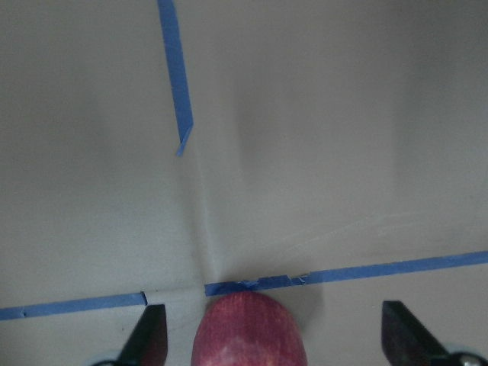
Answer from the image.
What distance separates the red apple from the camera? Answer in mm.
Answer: About 210 mm
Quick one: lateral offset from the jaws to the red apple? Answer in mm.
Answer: Left by 11 mm
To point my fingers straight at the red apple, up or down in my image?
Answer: Down
